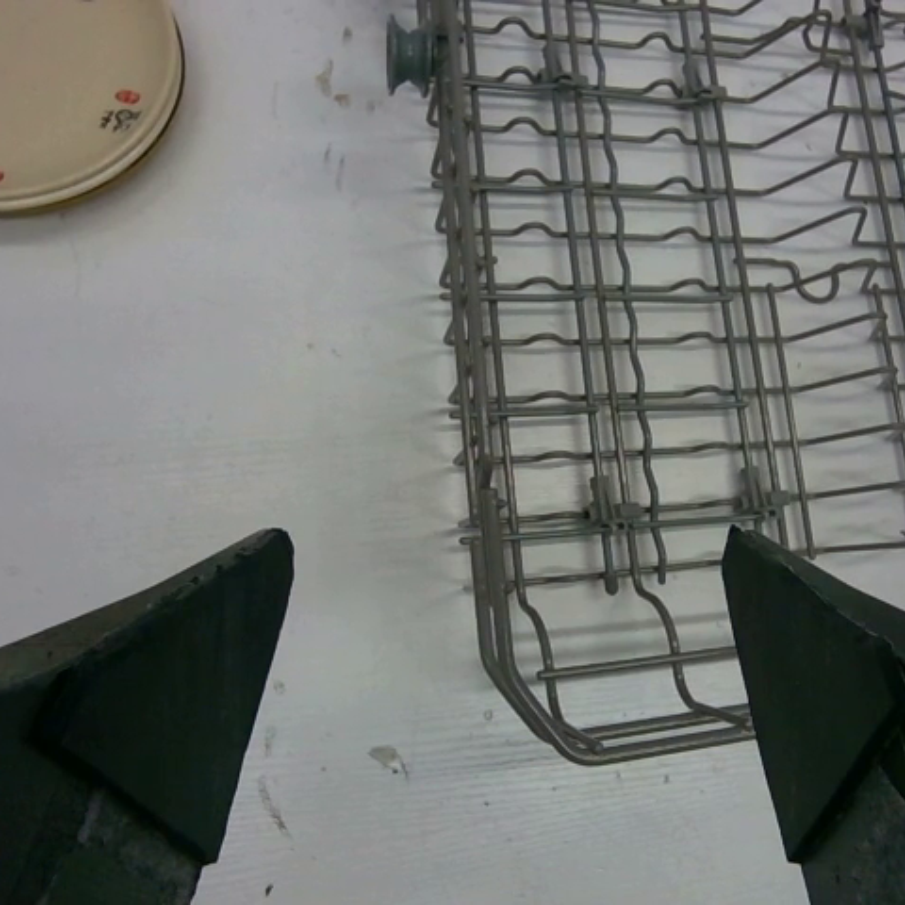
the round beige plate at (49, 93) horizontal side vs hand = Left
